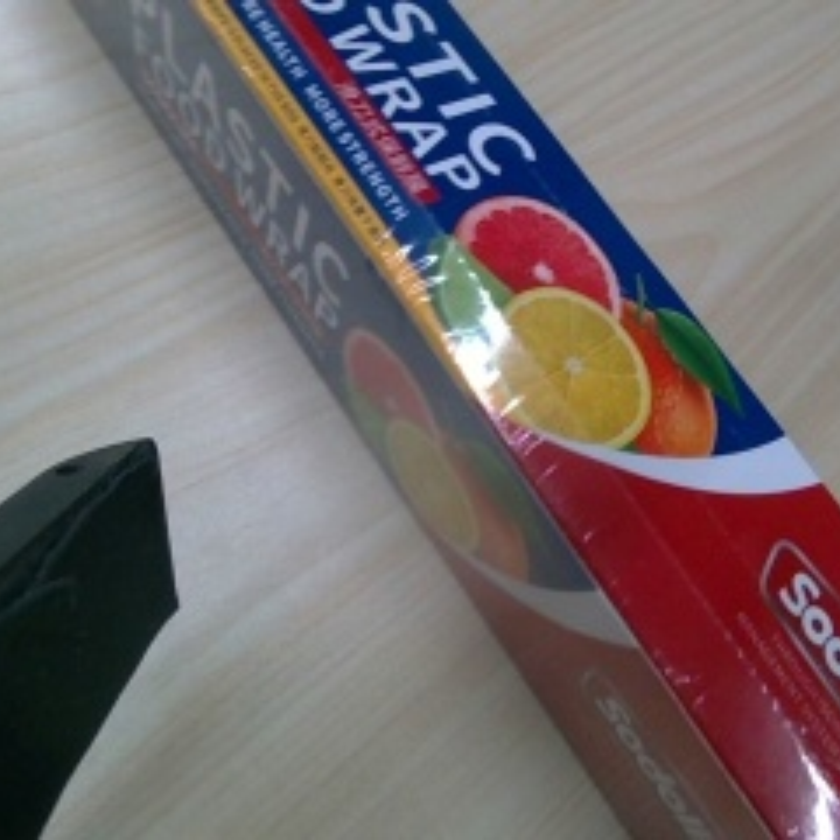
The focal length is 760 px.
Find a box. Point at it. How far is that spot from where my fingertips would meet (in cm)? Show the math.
Where the fingertips would meet: at (506, 470), depth ≈ 11.4 cm
Box: at (649, 544), depth ≈ 12.4 cm
Forward = object depth - fingertip depth = 12.4 - 11.4 = 1.0 cm
Right of the fingertips ≈ 2.4 cm
Down from the fingertips ≈ 1.3 cm
Total distance = sqrt(forward^2 + right^2 + down^2) = sqrt(1.0^2 + 2.4^2 + 1.3^2) = 2.9 cm
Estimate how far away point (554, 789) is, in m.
0.158
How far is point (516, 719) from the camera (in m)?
0.161
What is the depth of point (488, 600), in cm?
15.8
